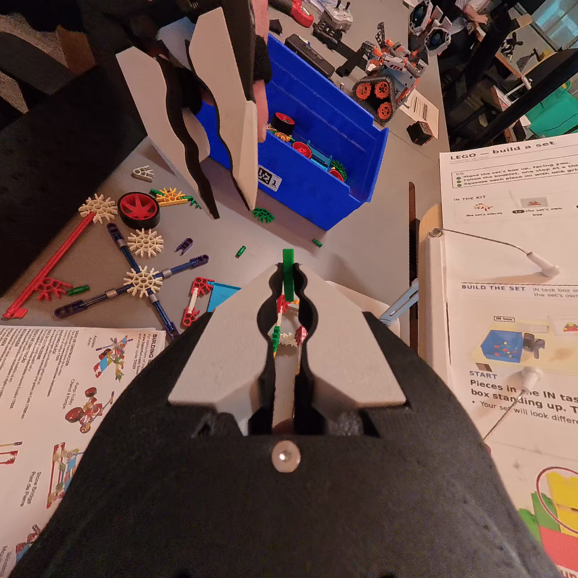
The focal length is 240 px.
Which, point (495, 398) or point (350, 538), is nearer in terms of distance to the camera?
point (350, 538)

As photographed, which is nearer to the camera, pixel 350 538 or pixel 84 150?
pixel 350 538

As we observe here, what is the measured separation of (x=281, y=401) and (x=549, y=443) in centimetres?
22.8

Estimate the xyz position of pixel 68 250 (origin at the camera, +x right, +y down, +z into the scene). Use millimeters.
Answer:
(-237, -41, 261)

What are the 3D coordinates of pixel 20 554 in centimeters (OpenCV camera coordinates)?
(-18.2, 18.0, 16.5)

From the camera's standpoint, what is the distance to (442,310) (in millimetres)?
195

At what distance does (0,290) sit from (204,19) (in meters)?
0.279

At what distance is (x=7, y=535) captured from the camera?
0.165 meters

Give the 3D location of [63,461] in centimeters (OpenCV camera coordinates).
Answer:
(-17.8, 13.6, 19.1)

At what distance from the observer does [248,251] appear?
13.87 inches

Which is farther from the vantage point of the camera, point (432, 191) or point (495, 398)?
point (432, 191)

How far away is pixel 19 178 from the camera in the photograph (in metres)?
0.248

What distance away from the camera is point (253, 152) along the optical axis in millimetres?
159

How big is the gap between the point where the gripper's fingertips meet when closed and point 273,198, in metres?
0.291

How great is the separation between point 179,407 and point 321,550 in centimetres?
4.3

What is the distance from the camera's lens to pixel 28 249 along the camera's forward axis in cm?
23.8

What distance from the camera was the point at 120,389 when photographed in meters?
0.223

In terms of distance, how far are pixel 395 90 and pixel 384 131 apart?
0.289m

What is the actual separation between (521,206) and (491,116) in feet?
9.417

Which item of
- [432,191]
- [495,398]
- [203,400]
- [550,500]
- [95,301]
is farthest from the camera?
[432,191]

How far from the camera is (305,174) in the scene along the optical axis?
0.342m

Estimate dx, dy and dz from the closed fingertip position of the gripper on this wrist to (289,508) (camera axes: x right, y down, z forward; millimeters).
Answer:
(0, 53, -110)

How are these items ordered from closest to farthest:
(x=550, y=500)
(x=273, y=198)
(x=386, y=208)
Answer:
1. (x=550, y=500)
2. (x=273, y=198)
3. (x=386, y=208)

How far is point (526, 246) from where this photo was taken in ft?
0.718

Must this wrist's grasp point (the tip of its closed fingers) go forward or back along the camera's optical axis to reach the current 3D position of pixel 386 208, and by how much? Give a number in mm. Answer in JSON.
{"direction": "forward", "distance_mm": 378}

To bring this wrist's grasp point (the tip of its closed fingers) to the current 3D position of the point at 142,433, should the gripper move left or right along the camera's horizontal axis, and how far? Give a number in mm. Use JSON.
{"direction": "left", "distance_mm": 35}

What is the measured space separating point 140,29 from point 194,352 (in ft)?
0.590
